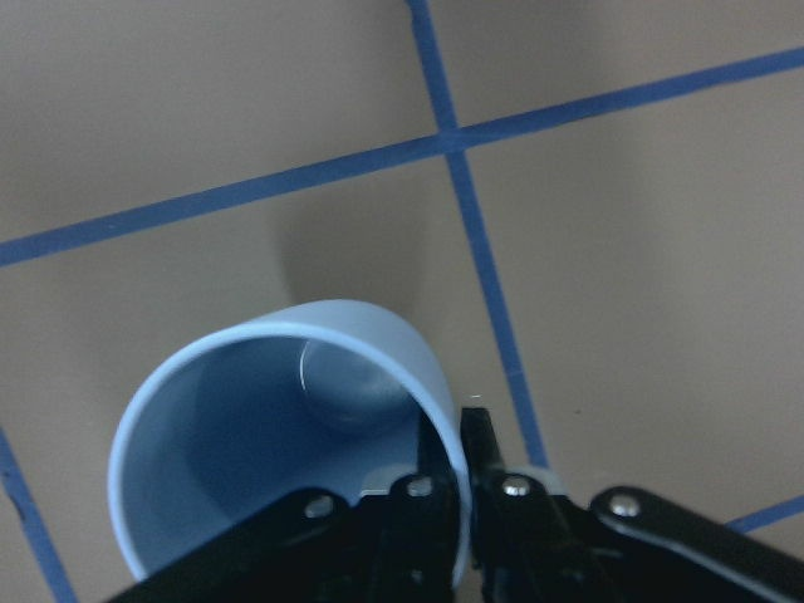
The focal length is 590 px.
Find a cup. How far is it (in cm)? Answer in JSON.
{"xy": [299, 396], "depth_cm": 23.4}
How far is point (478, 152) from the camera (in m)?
0.272
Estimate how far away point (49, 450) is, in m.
0.266
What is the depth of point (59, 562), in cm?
27.4
